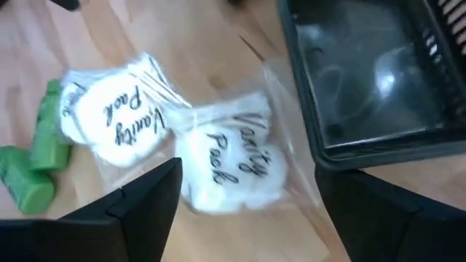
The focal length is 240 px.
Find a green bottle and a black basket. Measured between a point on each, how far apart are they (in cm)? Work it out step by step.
Green bottle: pixel (51, 150), depth: about 23.2 cm
Black basket: pixel (376, 49), depth: about 14.9 cm
Difference in the image plane: about 27.9 cm
Depth difference = 23.2 - 14.9 = 8.3 cm
Distance = sqrt(difference in the image plane^2 + depth difference^2) = sqrt(27.9^2 + 8.3^2) = 29.1 cm
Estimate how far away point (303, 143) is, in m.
0.152
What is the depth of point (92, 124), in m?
0.189
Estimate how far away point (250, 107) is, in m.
0.160
